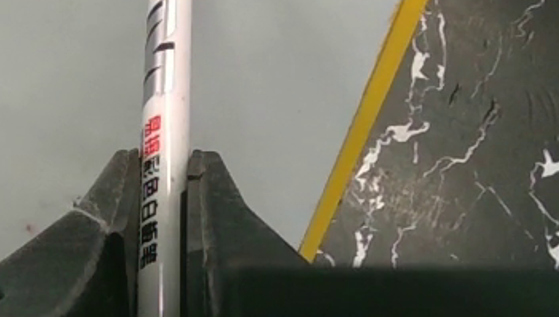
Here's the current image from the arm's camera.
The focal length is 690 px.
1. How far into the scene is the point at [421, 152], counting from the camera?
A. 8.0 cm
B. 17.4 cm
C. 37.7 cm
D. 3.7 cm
C
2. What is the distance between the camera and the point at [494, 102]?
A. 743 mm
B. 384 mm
B
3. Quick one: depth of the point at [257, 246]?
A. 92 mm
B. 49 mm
A
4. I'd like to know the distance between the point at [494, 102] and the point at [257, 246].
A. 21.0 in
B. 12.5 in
B
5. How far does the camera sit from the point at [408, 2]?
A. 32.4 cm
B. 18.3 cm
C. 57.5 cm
B
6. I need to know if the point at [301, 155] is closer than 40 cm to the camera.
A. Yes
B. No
A
